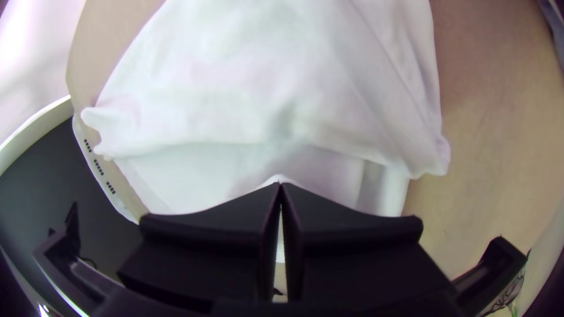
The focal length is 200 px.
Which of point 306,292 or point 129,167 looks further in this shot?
point 129,167

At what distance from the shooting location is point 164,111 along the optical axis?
15.6cm

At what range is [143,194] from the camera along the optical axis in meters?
0.36

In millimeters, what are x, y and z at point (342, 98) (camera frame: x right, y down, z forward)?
(35, -21, 112)

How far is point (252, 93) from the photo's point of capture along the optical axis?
0.416 ft

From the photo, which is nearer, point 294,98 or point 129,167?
point 294,98

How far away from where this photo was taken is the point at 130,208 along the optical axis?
0.55 meters

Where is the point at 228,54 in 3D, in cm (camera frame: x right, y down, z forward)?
(-3.7, -5.5, 12.7)

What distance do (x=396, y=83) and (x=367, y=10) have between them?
4.6cm

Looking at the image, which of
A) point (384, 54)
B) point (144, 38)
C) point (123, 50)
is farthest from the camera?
point (123, 50)

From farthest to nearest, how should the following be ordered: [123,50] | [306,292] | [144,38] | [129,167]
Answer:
[129,167]
[123,50]
[144,38]
[306,292]

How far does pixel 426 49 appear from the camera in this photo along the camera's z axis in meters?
0.09

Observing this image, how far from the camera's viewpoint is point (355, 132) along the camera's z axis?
115mm

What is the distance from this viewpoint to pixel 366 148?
0.384 feet

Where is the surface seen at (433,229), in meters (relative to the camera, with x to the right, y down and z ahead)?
(0.155, 0.097, 0.147)

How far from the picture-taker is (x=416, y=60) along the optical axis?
0.09 m

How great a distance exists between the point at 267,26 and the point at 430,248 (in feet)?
0.91

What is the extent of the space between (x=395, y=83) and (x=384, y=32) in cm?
3.0

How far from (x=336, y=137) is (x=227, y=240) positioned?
98 mm

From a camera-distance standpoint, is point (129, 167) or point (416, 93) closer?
point (416, 93)

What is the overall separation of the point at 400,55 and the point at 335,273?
0.11 meters

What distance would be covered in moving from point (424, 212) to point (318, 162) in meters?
0.12

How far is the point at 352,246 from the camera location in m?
0.04
